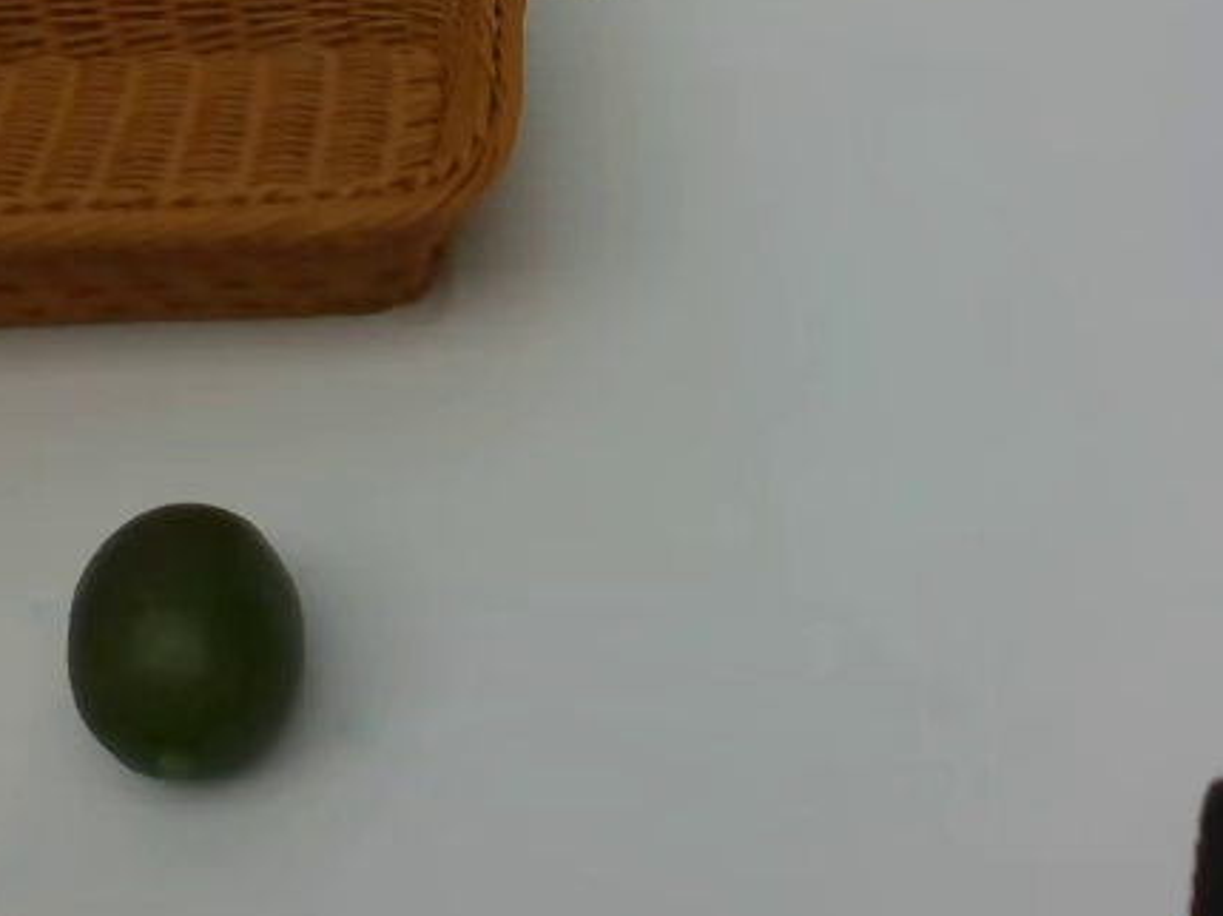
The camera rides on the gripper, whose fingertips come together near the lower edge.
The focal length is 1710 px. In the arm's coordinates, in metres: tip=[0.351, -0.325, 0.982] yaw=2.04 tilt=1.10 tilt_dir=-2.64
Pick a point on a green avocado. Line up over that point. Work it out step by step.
Green avocado: at (183, 638)
Spot straight below the gripper: below the picture
Error right in the picture ≈ -0.102 m
Error up in the picture ≈ 0.176 m
Picture right, in the arm's axes = (cos(yaw), sin(yaw)) = (cos(2.04), sin(2.04)) = (-0.452, 0.892)
Picture up, in the arm's axes = (-sin(yaw), cos(yaw)) = (-0.892, -0.452)
Move = error right × picture right + error up × picture up = -0.102 × (-0.452, 0.892) + 0.176 × (-0.892, -0.452) = (-0.111, -0.171) m
Goal = tip + move = (0.351, -0.325) + (-0.111, -0.171) = (0.240, -0.496) m
Distance to move = √((-0.111)² + (-0.171)²) = 0.204 m
Lined up before the move (within 0.02 m)? 0.204 ≥ 0.02, so no
